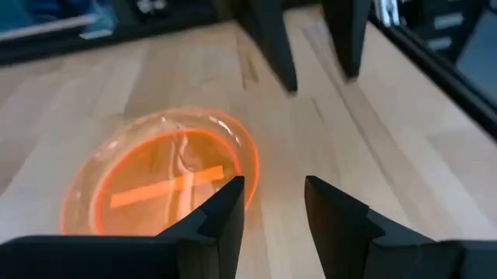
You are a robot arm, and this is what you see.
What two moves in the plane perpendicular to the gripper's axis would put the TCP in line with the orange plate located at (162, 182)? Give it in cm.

8.3 centimeters to the left and 4.7 centimeters down.

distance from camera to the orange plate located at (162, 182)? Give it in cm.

20.8 centimeters.

